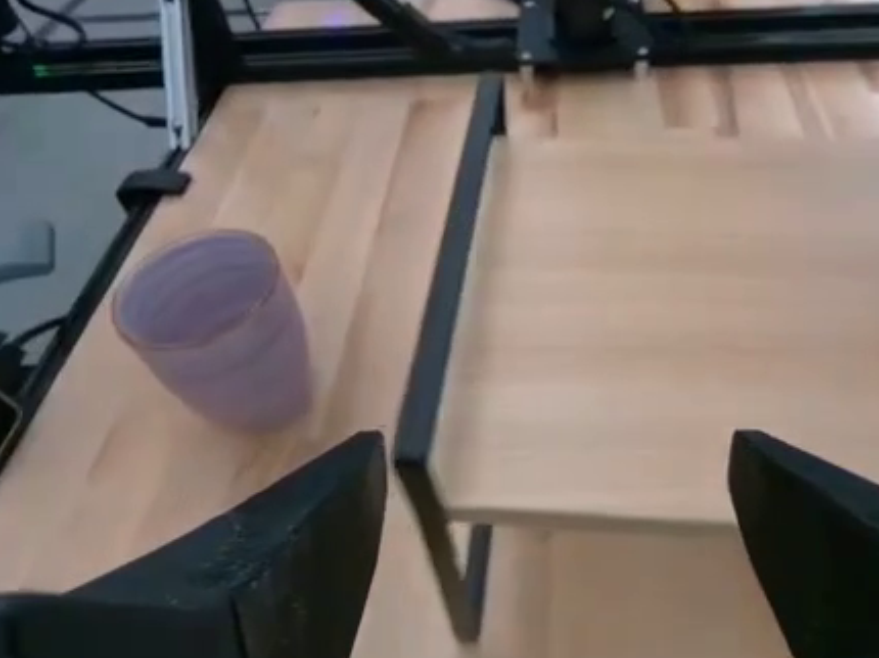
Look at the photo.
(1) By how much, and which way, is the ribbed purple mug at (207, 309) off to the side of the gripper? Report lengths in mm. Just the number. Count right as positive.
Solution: -188
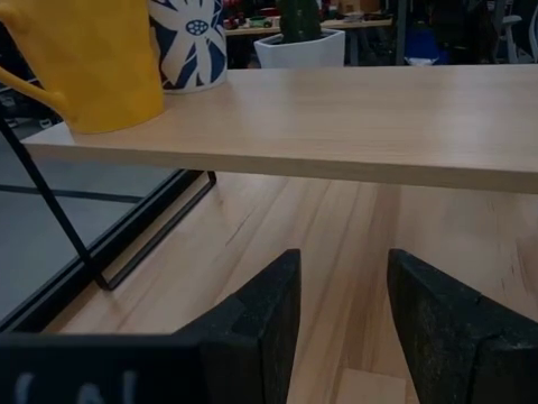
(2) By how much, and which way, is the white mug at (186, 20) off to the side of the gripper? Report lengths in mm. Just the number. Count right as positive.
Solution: -114
